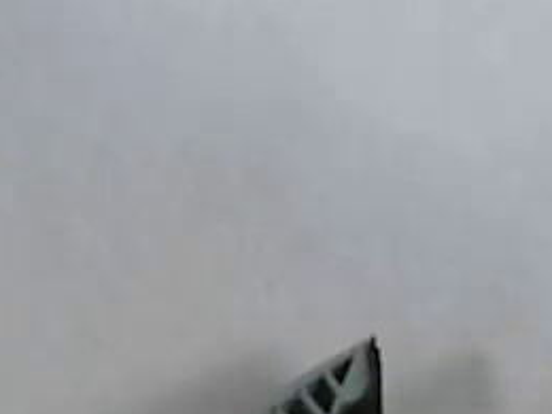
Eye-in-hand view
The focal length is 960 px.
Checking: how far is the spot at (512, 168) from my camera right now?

The depth is 13.5 centimetres.

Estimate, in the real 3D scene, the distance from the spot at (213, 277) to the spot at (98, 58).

About 3.5 centimetres.

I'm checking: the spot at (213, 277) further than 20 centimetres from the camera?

nope

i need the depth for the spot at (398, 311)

It's roughly 13.6 centimetres from the lens.

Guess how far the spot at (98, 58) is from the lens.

Somewhere near 14.3 centimetres.

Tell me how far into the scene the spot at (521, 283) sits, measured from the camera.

I'd say 13.4 centimetres.

